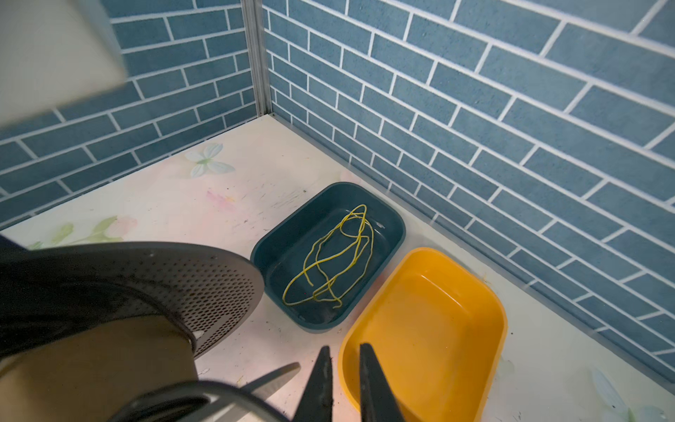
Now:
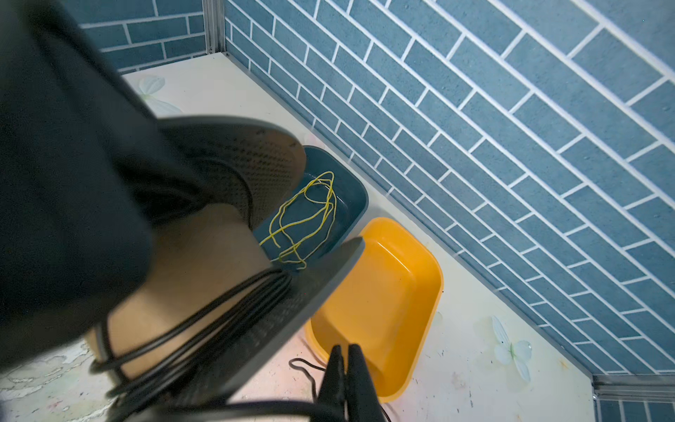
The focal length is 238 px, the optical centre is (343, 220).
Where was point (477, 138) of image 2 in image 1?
[529, 147]
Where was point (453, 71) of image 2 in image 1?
[485, 83]
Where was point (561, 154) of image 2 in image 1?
[653, 149]
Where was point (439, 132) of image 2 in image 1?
[480, 148]
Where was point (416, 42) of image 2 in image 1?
[439, 64]
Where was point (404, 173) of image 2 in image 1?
[447, 197]
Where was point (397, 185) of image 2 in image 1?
[441, 211]
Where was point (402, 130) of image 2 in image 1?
[438, 152]
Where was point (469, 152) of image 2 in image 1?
[521, 164]
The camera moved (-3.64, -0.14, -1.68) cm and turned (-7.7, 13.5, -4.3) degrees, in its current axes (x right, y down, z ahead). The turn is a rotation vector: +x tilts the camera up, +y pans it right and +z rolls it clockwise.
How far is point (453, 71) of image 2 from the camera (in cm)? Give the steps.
Same point in image 1: (485, 83)
Lens distortion: small, but non-square pixels can throw off triangulation
Depth ≈ 37.9 cm
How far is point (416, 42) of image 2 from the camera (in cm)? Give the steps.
Same point in image 1: (439, 64)
Lens distortion: small, but non-square pixels can throw off triangulation
Depth ≈ 38.6 cm
